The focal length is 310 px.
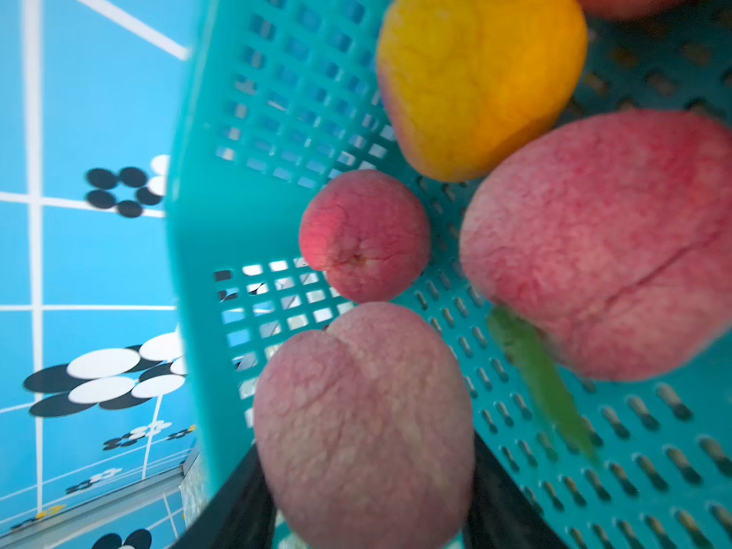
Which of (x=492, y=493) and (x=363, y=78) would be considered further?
(x=363, y=78)

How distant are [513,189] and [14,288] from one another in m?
0.292

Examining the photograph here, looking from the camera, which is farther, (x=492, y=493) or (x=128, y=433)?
(x=128, y=433)

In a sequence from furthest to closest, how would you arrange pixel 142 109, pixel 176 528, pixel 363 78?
pixel 176 528, pixel 142 109, pixel 363 78

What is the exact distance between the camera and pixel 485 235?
3.13 inches

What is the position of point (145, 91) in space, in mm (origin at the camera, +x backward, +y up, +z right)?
(-149, 86, -111)

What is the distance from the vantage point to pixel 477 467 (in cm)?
7.7

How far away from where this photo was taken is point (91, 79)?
0.136m

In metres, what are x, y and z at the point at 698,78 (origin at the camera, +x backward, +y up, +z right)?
(-0.085, 0.050, 0.090)

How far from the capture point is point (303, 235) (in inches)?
5.23

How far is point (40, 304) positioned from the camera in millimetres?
211

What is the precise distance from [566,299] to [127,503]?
81.6cm

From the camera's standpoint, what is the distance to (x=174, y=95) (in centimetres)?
15.5

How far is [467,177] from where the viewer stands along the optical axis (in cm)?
10.8

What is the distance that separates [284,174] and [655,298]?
5.85 inches

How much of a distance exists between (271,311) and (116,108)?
125 millimetres

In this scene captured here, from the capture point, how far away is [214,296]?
13.2 cm
